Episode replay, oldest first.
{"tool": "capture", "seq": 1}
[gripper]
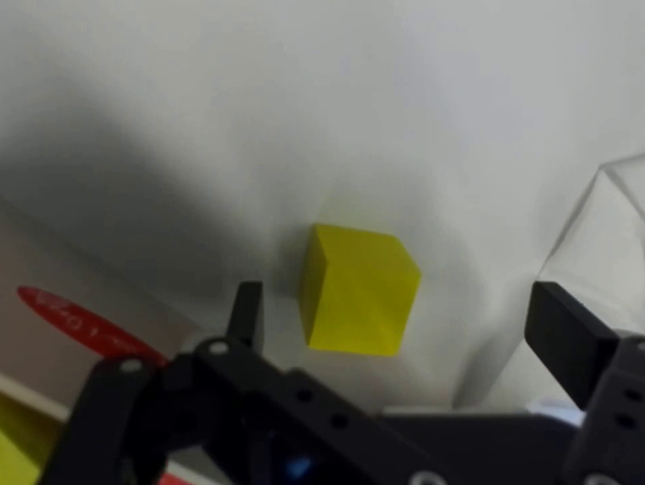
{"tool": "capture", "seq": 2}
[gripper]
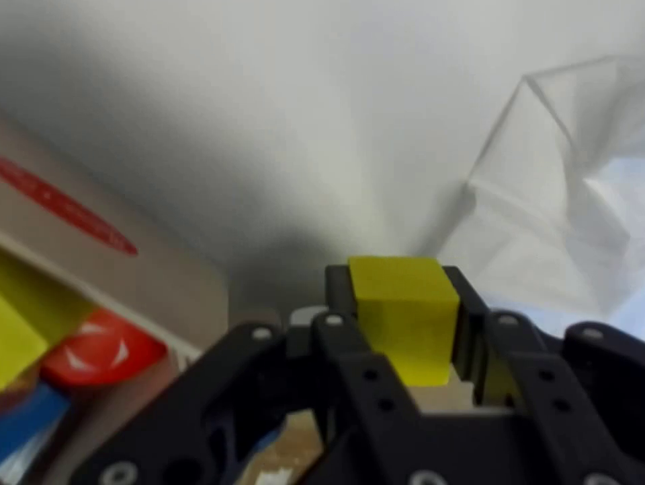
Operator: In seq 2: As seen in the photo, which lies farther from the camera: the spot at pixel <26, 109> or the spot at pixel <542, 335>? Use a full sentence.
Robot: Between the spot at pixel <26, 109> and the spot at pixel <542, 335>, the one lying at greater depth is the spot at pixel <26, 109>.
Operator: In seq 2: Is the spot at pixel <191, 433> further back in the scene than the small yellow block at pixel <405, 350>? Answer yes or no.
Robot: No
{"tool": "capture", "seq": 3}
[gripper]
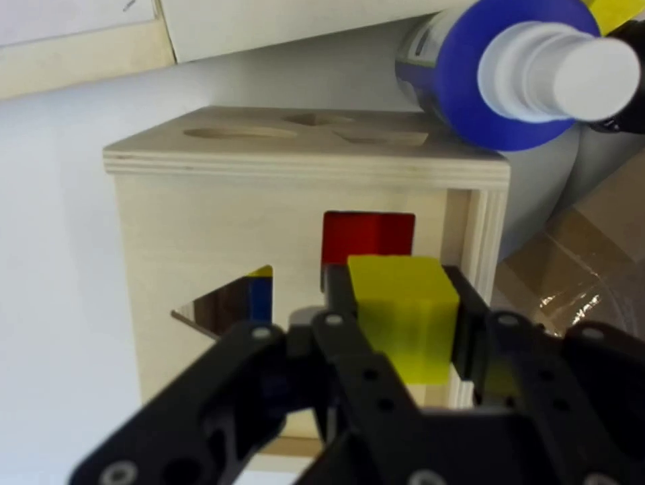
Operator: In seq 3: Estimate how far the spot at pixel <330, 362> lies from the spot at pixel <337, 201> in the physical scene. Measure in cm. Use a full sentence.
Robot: The spot at pixel <337, 201> and the spot at pixel <330, 362> sit about 8.8cm from each other.
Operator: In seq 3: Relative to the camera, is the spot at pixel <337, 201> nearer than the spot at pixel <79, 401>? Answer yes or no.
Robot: Yes
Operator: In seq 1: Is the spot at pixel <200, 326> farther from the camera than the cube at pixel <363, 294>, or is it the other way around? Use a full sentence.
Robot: Looking at the spot at pixel <200, 326> and the cube at pixel <363, 294>, the one further back is the spot at pixel <200, 326>.
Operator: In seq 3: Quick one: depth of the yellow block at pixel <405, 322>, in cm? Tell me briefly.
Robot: The depth of the yellow block at pixel <405, 322> is 14.0cm.
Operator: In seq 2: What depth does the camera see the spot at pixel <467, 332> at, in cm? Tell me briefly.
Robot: The depth at the spot at pixel <467, 332> is 13.8cm.
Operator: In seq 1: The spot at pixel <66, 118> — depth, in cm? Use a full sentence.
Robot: From where the picture was taken, the spot at pixel <66, 118> is about 13.3cm away.
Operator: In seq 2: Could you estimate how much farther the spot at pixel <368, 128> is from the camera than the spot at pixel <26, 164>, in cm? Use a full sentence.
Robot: The spot at pixel <368, 128> is more remote from the camera than the spot at pixel <26, 164> by 3.6cm.
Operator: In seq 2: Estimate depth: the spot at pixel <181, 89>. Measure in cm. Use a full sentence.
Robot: The camera's distance to the spot at pixel <181, 89> comes out to 16.2cm.
